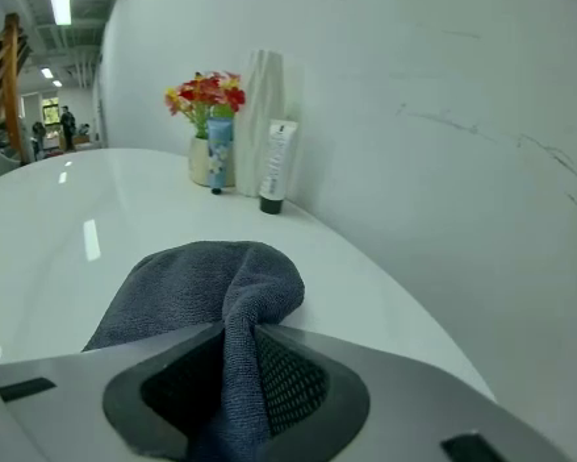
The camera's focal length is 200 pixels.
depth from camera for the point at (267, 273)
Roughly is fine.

Looking through the camera, the point at (267, 273) is about 0.13 m away.

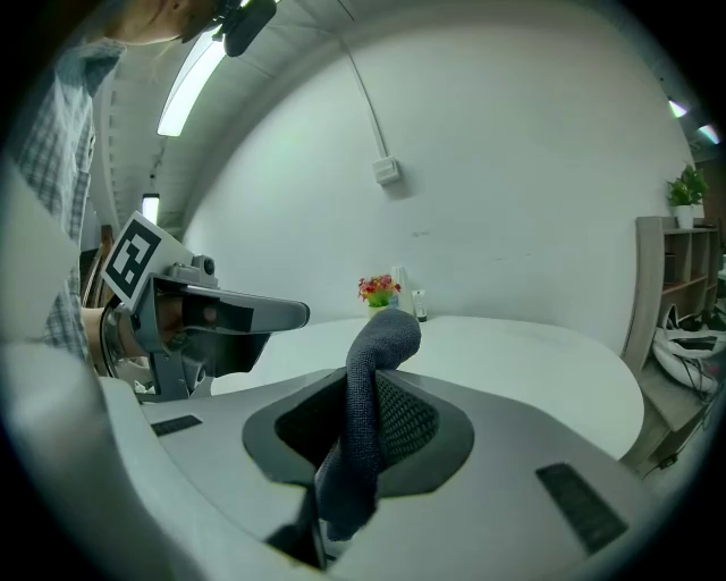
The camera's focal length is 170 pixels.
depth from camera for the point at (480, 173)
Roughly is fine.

Looking through the camera, the point at (480, 173) is about 0.46 m away.

